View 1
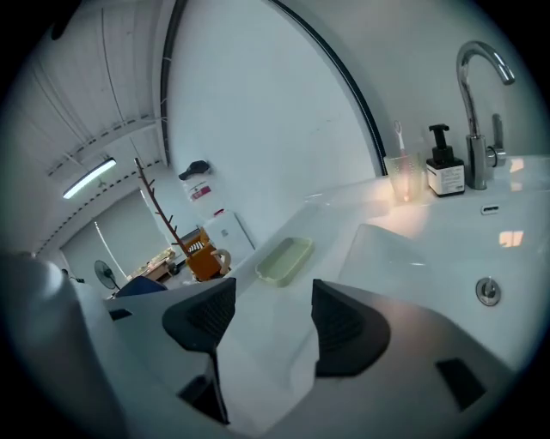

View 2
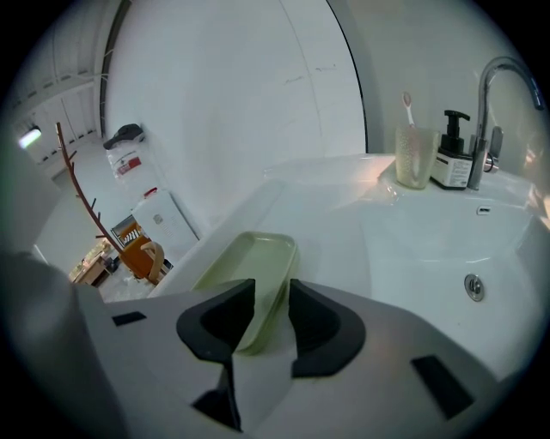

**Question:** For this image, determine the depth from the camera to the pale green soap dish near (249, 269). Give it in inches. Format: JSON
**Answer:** {"result_in": 5.4}

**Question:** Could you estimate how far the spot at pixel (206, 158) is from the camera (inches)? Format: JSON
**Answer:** {"result_in": 17.8}

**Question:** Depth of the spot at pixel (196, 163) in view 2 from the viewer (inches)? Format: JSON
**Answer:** {"result_in": 19.3}

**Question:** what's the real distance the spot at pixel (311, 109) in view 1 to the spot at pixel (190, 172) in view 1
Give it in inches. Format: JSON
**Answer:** {"result_in": 40.9}

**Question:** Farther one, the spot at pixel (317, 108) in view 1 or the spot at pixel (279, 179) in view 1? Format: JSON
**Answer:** {"result": "spot at pixel (279, 179) in view 1"}

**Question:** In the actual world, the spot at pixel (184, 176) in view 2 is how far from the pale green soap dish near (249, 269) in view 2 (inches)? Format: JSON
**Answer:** {"result_in": 27.3}

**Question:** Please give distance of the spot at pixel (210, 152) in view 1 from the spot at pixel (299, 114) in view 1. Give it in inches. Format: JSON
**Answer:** {"result_in": 33.9}

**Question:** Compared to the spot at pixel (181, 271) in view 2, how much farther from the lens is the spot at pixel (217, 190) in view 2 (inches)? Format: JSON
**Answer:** {"result_in": 15.4}

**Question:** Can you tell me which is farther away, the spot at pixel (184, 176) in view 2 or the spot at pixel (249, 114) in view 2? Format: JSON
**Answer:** {"result": "spot at pixel (184, 176) in view 2"}

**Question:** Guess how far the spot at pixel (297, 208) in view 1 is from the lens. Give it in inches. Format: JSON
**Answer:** {"result_in": 23.6}

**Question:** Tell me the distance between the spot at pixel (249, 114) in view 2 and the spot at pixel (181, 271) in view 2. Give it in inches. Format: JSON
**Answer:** {"result_in": 15.2}

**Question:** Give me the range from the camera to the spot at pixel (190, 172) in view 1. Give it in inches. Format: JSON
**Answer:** {"result_in": 37.3}

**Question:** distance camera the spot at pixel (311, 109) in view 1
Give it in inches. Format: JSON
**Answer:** {"result_in": 12.7}

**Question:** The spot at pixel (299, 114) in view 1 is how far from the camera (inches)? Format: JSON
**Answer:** {"result_in": 13.9}

